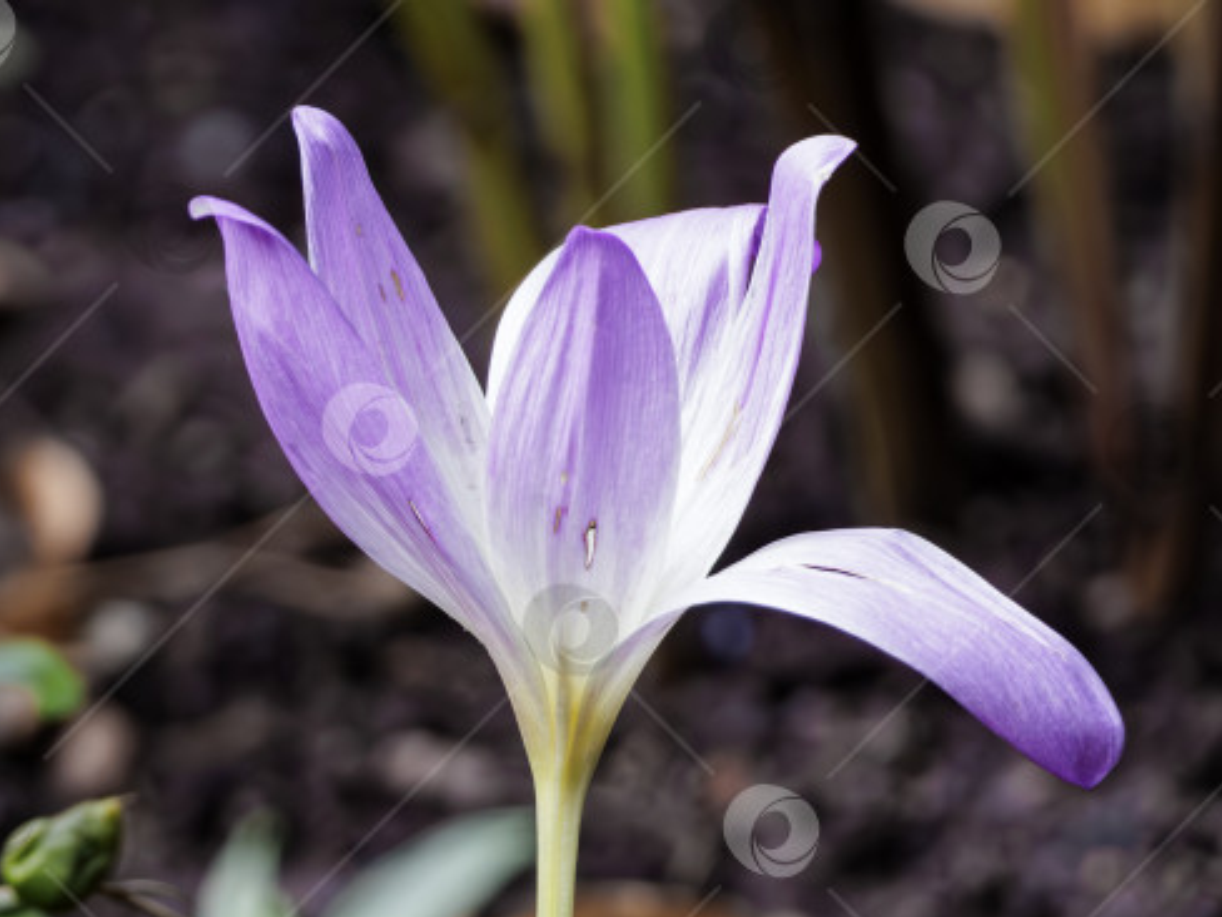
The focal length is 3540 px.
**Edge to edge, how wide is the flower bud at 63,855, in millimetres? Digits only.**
8

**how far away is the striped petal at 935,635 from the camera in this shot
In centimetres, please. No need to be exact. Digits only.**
27

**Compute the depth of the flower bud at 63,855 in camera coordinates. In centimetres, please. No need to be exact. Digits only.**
31

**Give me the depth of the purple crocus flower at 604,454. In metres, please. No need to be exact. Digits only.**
0.28

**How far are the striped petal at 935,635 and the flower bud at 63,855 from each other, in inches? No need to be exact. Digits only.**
4

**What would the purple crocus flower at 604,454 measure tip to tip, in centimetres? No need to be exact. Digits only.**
9

